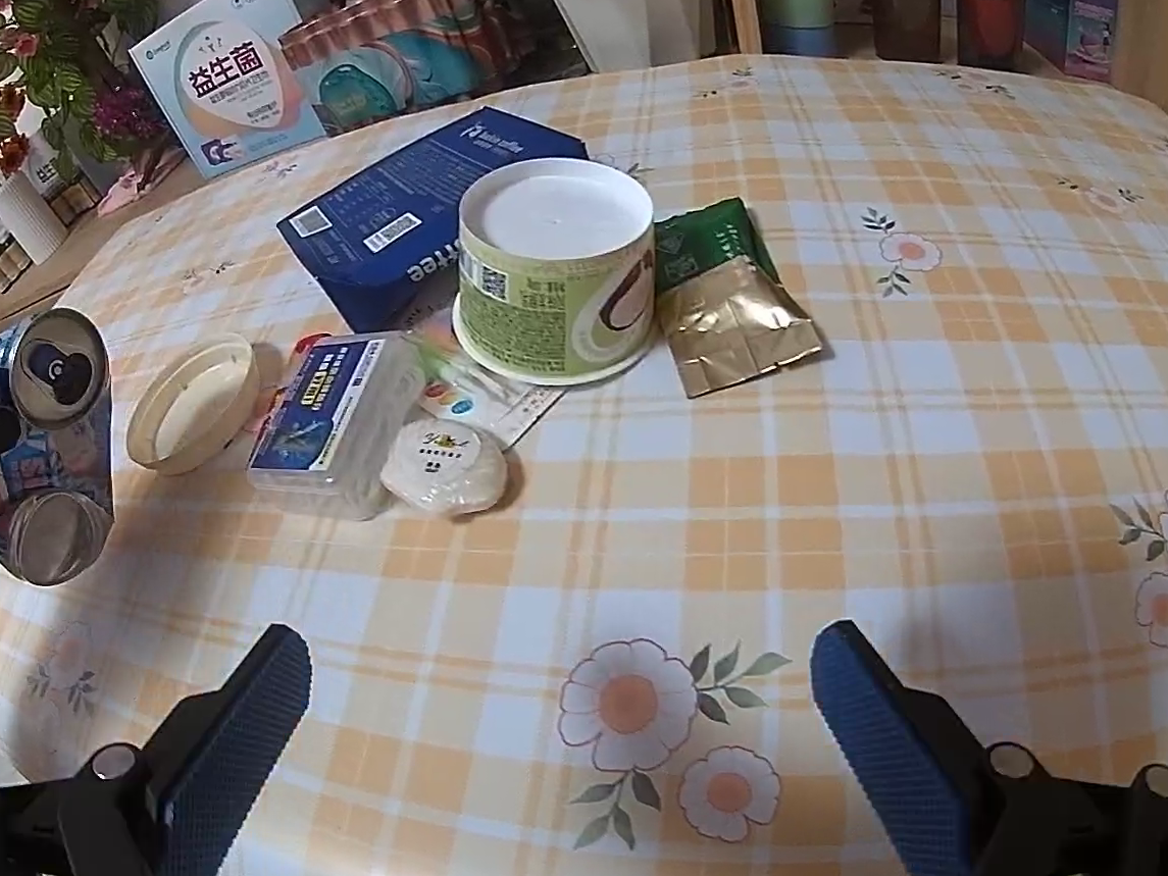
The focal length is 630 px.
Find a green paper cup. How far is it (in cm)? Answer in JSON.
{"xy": [553, 302], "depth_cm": 21.1}
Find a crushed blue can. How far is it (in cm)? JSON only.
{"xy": [43, 500], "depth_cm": 19.0}
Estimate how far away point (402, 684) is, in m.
0.187
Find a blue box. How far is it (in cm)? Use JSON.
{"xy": [384, 234], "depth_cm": 28.8}
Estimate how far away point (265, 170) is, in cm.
54.3
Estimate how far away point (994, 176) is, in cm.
27.1
